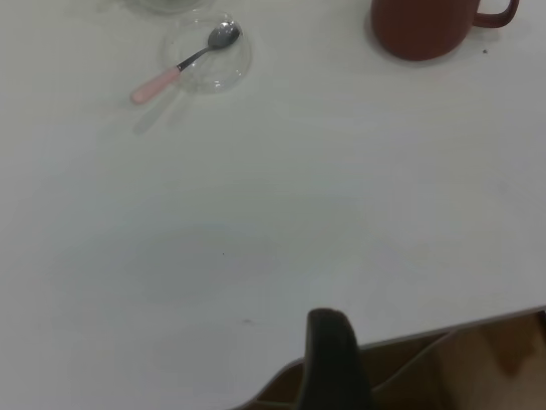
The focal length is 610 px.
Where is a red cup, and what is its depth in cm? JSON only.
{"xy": [426, 14], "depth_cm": 52.2}
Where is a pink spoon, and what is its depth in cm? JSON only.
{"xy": [177, 69], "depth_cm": 58.0}
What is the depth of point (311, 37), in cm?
59.6
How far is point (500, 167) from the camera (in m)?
0.53
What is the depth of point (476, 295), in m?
0.49
